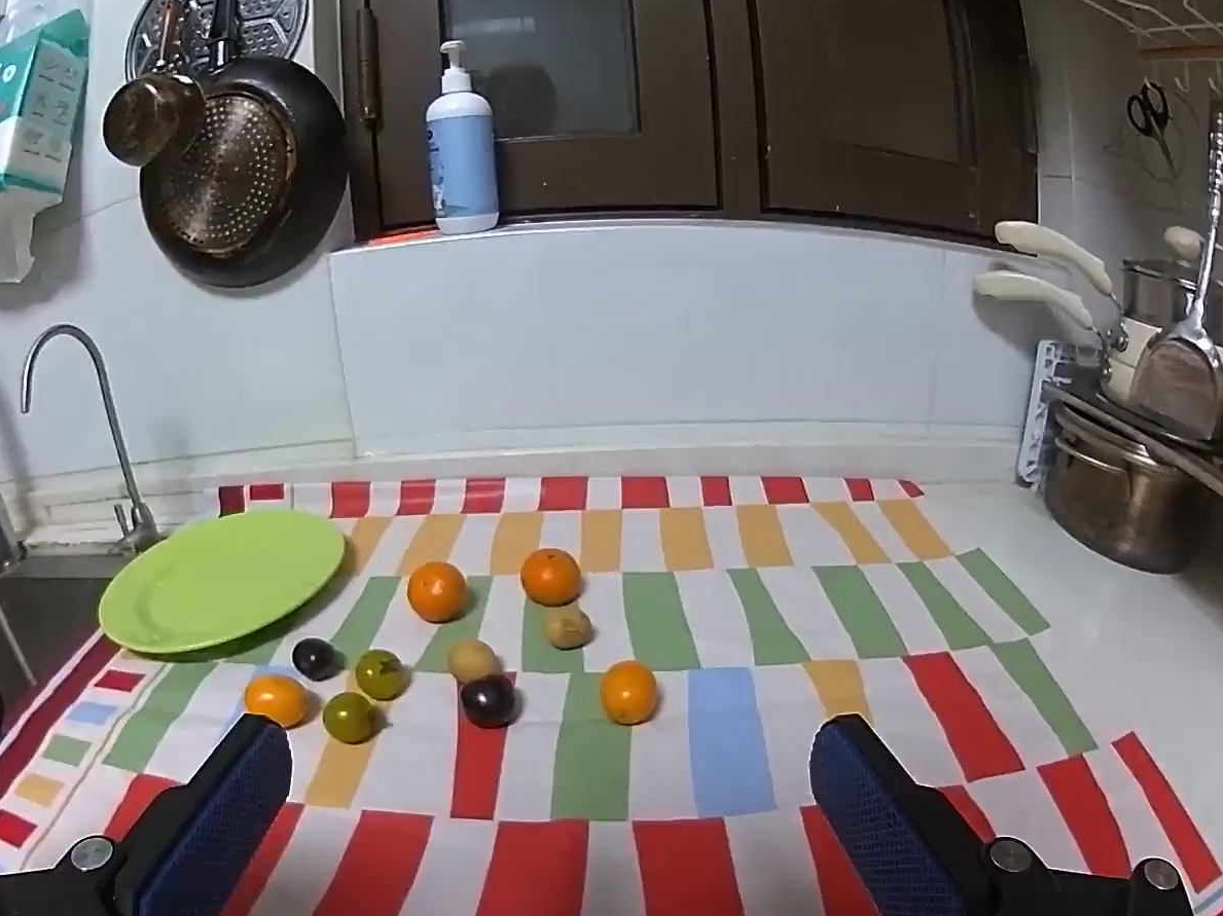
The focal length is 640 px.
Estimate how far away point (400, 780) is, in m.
0.296
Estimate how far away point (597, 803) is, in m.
0.279
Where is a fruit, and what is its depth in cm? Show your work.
Position in the image: (436, 592)
Edges: (406, 592), (469, 592)
Apparent size = 469 - 406 = 63 px
Physical size ≈ 4.2 cm
Distance = focal length × physical size / apparent size = 640 × 4.2 / 63 = 42.7 cm
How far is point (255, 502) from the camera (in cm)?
60.2
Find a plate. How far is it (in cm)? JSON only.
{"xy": [223, 582], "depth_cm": 47.5}
